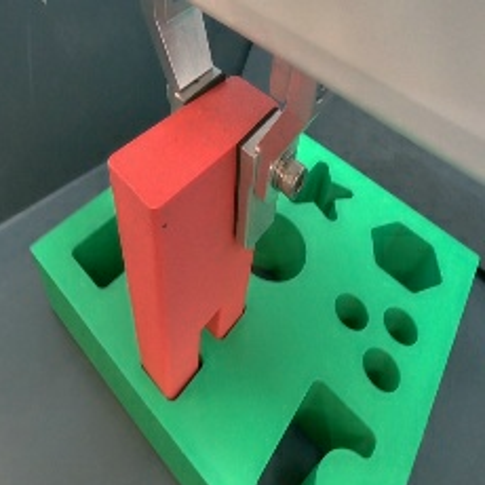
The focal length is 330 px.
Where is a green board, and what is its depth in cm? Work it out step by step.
Pixel: (308, 416)
Opposite edges: (148, 435), (434, 226)
Apparent size = √((434 - 148)² + (435 - 226)²) = 354 px
True size ≈ 23.8 cm
Distance from the camera = focal length × true size / apparent size = 330 × 23.8 / 354 = 22.2 cm
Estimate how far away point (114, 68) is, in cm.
30.3
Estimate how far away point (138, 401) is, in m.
0.177
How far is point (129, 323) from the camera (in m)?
0.188
